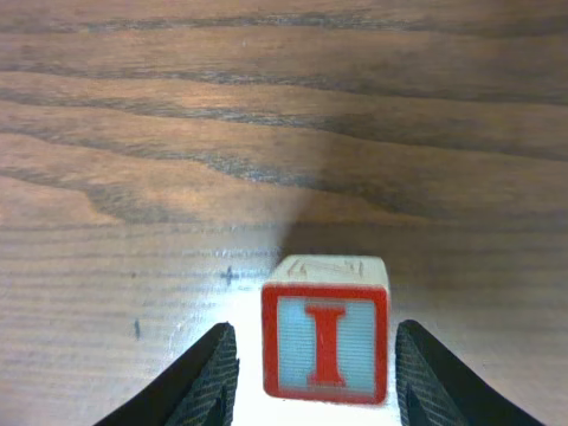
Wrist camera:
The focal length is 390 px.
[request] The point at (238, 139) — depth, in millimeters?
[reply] ~121 millimeters
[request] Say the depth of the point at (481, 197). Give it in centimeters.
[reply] ~10.7 centimeters
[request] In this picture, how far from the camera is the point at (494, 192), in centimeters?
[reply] ~10.6 centimeters
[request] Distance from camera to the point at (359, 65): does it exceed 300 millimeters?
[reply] no
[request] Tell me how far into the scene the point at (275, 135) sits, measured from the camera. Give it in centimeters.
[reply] ~11.8 centimeters
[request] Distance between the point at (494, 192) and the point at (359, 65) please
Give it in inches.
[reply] ~2.1 inches
